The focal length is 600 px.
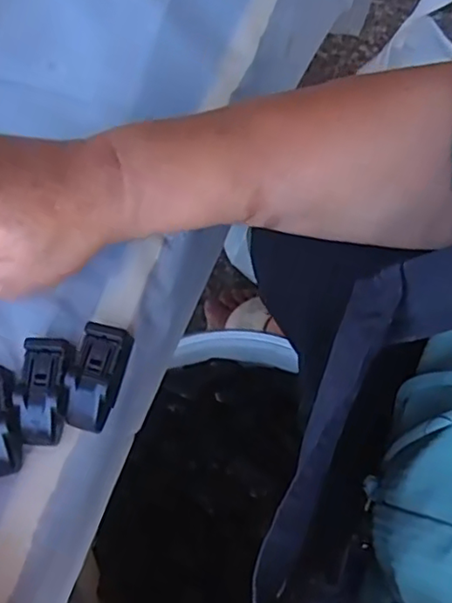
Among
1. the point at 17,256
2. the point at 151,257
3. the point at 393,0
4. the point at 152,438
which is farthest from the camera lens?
the point at 393,0

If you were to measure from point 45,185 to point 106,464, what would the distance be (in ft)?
0.461

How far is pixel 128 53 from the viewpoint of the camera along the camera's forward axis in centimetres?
35.3

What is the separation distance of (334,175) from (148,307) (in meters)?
0.117

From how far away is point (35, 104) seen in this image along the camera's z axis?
35.2 centimetres

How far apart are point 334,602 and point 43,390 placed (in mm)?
165

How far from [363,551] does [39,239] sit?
21.5 centimetres

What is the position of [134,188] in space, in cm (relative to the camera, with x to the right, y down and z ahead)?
(-4.2, -5.3, 27.5)

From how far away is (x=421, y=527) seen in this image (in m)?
0.239

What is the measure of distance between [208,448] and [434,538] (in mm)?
315

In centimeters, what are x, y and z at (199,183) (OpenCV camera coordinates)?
(-1.3, -5.6, 28.1)

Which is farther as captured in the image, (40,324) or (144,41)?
(144,41)

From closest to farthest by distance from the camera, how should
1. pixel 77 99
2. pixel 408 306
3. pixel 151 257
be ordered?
pixel 408 306 → pixel 151 257 → pixel 77 99

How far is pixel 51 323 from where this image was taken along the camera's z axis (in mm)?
309

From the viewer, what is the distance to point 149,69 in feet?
1.150

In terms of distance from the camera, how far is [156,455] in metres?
0.529

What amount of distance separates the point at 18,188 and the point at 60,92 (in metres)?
0.129

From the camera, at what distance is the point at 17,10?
1.212 ft

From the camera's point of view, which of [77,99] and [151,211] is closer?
[151,211]

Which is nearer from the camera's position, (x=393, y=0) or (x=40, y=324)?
(x=40, y=324)

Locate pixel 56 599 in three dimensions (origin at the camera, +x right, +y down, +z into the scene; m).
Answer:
(-0.081, 0.140, 0.290)

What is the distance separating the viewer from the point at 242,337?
511 mm

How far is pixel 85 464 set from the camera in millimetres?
299
